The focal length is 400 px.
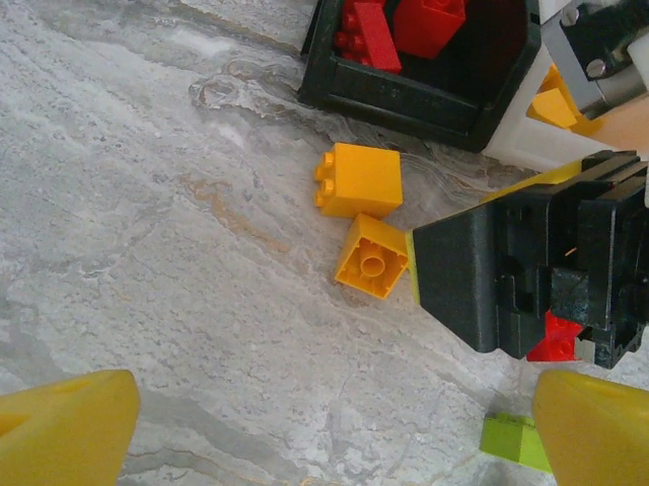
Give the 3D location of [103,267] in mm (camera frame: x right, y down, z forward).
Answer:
(-111, 12, 194)

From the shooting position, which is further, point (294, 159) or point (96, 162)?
point (294, 159)

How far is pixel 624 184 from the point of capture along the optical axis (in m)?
0.130

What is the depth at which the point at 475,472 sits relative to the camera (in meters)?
0.222

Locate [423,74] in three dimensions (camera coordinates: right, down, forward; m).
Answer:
(0.068, -0.122, 0.285)

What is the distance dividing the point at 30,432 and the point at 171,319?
0.138 meters

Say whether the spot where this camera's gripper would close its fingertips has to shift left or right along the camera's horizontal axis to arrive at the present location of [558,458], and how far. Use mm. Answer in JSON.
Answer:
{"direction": "right", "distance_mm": 48}

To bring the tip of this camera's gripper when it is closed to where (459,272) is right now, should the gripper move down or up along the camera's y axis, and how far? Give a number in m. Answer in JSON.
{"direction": "up", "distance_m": 0.024}

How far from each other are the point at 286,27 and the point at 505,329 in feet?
0.760

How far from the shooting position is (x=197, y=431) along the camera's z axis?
18.7 centimetres

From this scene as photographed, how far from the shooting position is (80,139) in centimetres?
20.7

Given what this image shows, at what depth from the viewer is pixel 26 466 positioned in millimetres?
62

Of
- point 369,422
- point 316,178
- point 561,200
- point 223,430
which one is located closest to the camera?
point 561,200

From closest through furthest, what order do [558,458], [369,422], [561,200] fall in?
[558,458], [561,200], [369,422]

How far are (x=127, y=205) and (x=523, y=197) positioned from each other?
0.185 m

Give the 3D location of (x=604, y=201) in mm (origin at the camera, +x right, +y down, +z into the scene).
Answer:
(80, -12, 115)

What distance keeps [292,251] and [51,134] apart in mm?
139

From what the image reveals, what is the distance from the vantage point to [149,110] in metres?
0.222

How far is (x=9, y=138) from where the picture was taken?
0.645 feet

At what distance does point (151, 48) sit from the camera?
232 millimetres

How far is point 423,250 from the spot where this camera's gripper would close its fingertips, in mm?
88

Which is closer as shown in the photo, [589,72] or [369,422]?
[589,72]

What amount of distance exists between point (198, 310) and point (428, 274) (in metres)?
0.115

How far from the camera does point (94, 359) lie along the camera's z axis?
0.599 feet

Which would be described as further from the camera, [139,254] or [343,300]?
[343,300]

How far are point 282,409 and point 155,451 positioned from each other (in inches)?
2.38

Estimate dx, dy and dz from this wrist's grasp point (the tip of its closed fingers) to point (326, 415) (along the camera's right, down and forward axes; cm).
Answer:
(-0.3, 5.5, 11.4)
